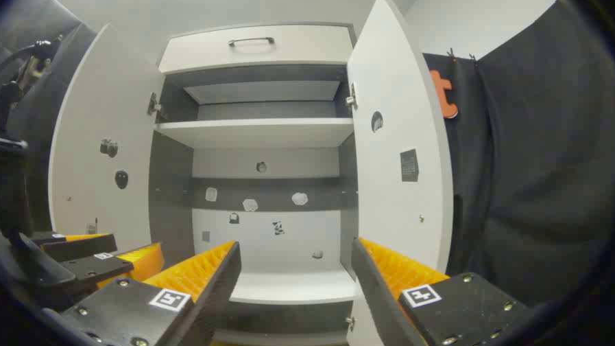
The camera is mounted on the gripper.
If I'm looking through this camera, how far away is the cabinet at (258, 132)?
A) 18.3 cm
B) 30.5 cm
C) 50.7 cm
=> C
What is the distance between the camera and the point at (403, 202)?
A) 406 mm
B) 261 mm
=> B
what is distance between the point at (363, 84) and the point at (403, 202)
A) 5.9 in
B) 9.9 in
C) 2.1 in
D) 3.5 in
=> B
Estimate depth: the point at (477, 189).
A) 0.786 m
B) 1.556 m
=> A
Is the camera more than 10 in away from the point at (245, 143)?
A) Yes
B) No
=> A
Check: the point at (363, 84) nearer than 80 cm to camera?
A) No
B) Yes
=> B
